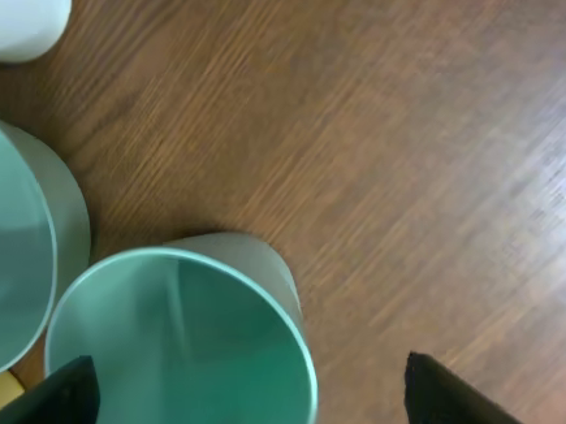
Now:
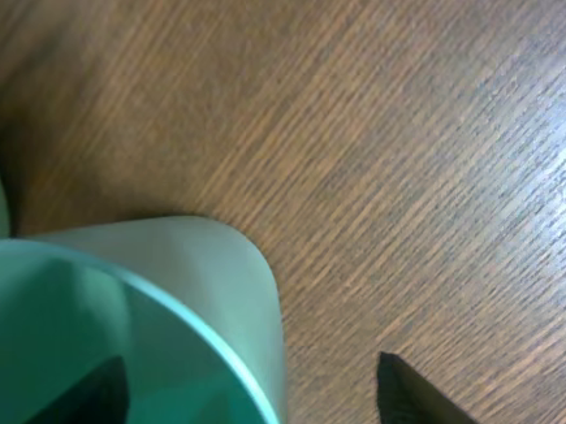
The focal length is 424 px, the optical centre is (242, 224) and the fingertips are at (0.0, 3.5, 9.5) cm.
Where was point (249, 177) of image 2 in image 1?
[274, 204]
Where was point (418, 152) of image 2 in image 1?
[397, 188]
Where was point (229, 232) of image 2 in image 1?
[262, 244]
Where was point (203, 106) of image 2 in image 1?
[241, 151]
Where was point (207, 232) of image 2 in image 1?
[247, 244]
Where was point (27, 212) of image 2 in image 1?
[102, 230]
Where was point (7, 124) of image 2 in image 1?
[90, 163]
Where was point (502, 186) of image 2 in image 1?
[458, 212]
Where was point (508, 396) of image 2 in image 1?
[466, 367]
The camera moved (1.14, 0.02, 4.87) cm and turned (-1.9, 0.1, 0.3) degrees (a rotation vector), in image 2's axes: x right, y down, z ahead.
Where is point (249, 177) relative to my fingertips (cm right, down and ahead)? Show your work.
Same point in image 1: (274, 204)
Lens distortion: small
Without the rotation = (274, 204) rotated by (1.9, -0.1, -0.3) degrees = (273, 190)
Disparity in x = 273 - 249 = 24 px
Pixels from centre = 273 - 242 = 31 px
Depth = (focal length * move right - pixels from centre * move ahead) / disparity = (424 * 1.14 - 31 * 4.87) / 24 = (483.36 - 150.97) / 24 = 332.39 / 24 = 13.8 cm
Right of the camera = (x - centre x) * depth / focal length = (249 - 242) * 13.8 / 424 = 0.2 cm
Down from the camera = (y - centre y) * depth / focal length = (177 - 224) * 13.8 / 424 = -1.5 cm
From the fingertips = (right, down, depth) - fingertips = (0.2, -1.5, 13.8) - (0.0, 3.5, 9.5) = (0.2, -5.0, 4.3) cm
Between the fingers? no
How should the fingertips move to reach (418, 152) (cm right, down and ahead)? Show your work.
Same point in image 1: (397, 188)
Lens distortion: small
Without the rotation = (397, 188) rotated by (1.9, -0.1, -0.3) degrees = (396, 173)
Disparity in x = 396 - 418 = -22 px
Pixels from centre = 396 - 242 = 154 px
Depth = (focal length * move right - pixels from centre * move ahead) / disparity = (424 * 1.14 - 154 * 4.87) / (-22) = (483.36 - 749.98) / (-22) = -266.62 / (-22) = 12.1 cm
Right of the camera = (x - centre x) * depth / focal length = (418 - 242) * 12.1 / 424 = 5.0 cm
Down from the camera = (y - centre y) * depth / focal length = (152 - 224) * 12.1 / 424 = -2.1 cm
From the fingertips = (right, down, depth) - fingertips = (5.0, -2.1, 12.1) - (0.0, 3.5, 9.5) = (5.0, -5.6, 2.6) cm
Between the fingers? no
